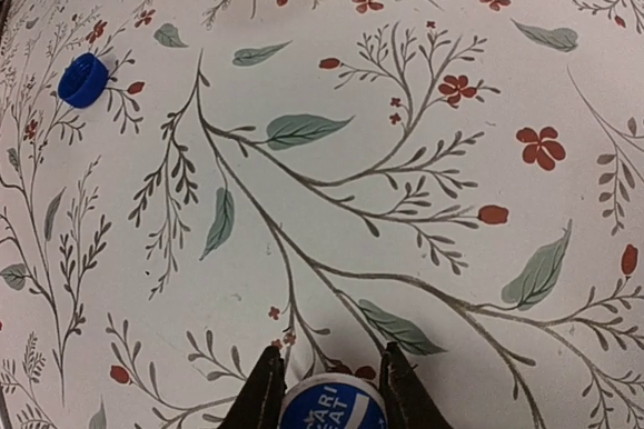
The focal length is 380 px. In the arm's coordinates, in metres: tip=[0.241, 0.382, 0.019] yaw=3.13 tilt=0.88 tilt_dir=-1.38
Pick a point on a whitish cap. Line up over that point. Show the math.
Whitish cap: pixel (332, 410)
Spot straight below the gripper: (341, 356)
Gap right in the image: about 0.003 m
Gap up in the image: about -0.012 m
Image right, in the arm's axes = (cos(yaw), sin(yaw)) = (cos(3.13), sin(3.13)) = (-1.000, 0.012)
Image up, in the arm's axes = (-sin(yaw), cos(yaw)) = (-0.012, -1.000)
Move = gap right * image right + gap up * image up = 0.003 * (-1.000, 0.012) + (-0.012) * (-0.012, -1.000) = (-0.003, 0.012) m
Target = tip + move = (0.241, 0.382) + (-0.003, 0.012) = (0.238, 0.394) m
Length of the move = sqrt((-0.003)^2 + 0.012^2) = 0.012 m
Lined up before the move (within 0.02 m)? 0.012 < 0.02, so yes
